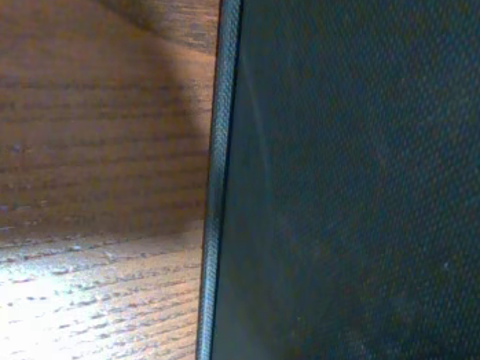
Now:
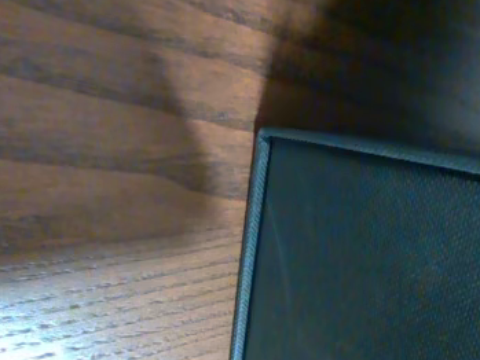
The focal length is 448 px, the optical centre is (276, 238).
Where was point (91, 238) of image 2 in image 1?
out of view
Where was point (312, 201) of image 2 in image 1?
[297, 41]
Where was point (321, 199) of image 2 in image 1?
[308, 36]
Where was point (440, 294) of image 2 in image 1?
[469, 141]
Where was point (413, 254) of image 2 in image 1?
[432, 89]
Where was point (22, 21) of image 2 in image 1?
out of view
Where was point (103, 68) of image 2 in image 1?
out of view
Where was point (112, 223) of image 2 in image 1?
[23, 58]
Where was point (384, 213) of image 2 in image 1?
[393, 35]
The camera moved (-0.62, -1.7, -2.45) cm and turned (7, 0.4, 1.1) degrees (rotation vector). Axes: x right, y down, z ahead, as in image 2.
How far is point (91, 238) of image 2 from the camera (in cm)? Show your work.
In image 1: out of view, so can't triangulate
Depth by eye ≈ 10.1 cm
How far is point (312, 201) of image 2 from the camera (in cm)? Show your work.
In image 1: (297, 41)
Lens distortion: small
Corrected for the turn = (297, 41) rotated by (-7, -0.4, -1.1) degrees = (290, 103)
Shift in y = 103 - 201 = -98 px
Pixels from centre = 103 - 238 = -135 px
Depth = (focal length * move down - pixels from centre * move ahead) / shift = (448 * (-1.7) - (-135) * (-2.45)) / (-98) = (-761.6 - 330.75) / (-98) = -1092.35 / (-98) = 11.1 cm
